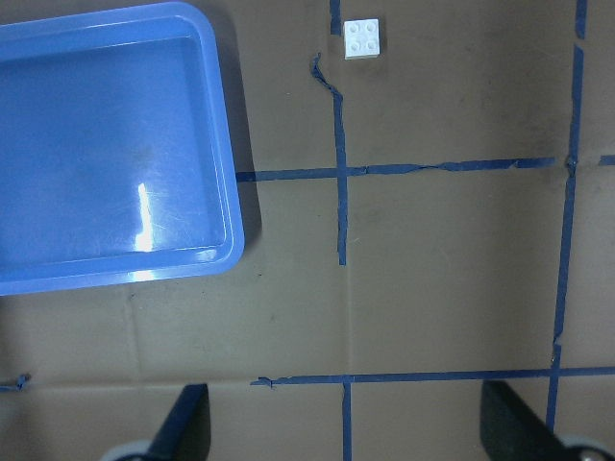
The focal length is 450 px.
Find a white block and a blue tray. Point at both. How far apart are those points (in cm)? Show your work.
White block: at (361, 40), depth: about 42.3 cm
Blue tray: at (118, 186), depth: about 47.9 cm
Offset in the image plane: about 28.7 cm
Depth offset = 47.9 - 42.3 = 5.6 cm
Total distance = sqrt(offset in the image plane^2 + depth offset^2) = sqrt(28.7^2 + 5.6^2) = 29.2 cm
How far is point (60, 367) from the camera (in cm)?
52.8
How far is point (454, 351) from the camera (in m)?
0.51
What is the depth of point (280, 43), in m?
0.45
